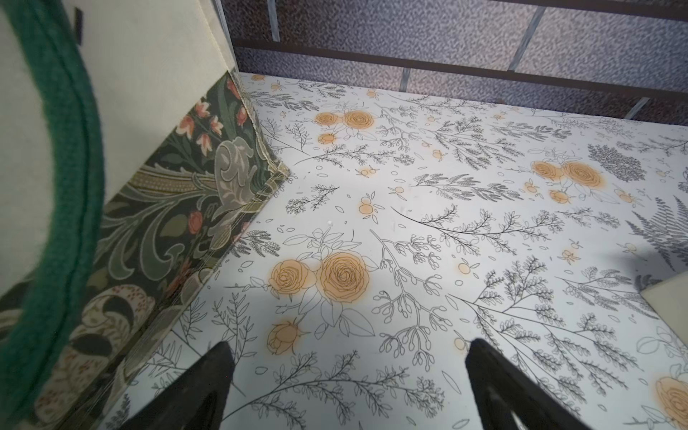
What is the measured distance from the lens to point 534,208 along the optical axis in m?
0.239

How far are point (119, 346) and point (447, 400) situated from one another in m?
0.185

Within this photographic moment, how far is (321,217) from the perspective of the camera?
220 millimetres

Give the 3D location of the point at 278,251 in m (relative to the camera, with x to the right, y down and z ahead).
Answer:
(-0.055, 0.029, 0.197)

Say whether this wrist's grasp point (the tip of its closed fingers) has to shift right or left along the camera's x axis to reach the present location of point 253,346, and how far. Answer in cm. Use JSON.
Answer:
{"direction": "left", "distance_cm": 5.9}

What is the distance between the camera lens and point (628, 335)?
0.171 meters

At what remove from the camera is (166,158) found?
0.130 metres

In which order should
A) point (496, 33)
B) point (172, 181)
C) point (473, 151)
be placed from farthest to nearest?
point (496, 33) → point (473, 151) → point (172, 181)

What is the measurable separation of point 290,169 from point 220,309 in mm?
141

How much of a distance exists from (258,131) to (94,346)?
0.513 feet

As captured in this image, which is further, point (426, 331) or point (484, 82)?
point (484, 82)

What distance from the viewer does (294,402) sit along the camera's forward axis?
0.456ft

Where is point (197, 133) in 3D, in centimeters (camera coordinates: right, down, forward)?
(-9.0, -4.5, 14.6)

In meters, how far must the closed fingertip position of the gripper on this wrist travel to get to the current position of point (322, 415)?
0.071

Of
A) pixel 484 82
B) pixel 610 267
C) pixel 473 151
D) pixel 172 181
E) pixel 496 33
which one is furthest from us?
pixel 484 82

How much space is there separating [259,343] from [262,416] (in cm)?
3.6

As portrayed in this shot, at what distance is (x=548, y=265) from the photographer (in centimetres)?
20.2

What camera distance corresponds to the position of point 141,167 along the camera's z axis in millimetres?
119

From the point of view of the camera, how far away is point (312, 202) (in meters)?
0.230

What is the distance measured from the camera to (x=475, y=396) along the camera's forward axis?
90 mm

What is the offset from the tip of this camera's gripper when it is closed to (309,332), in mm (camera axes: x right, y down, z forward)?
(-24, 24, 67)

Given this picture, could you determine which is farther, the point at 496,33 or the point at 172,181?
the point at 496,33

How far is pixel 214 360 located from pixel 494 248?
8.48 inches

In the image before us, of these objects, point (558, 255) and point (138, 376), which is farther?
point (558, 255)

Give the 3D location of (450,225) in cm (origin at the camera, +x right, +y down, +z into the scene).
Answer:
(9.6, 1.1, 22.1)

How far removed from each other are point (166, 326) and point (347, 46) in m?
0.394

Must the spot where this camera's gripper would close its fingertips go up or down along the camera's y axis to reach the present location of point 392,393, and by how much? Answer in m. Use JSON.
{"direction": "down", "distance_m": 0.050}
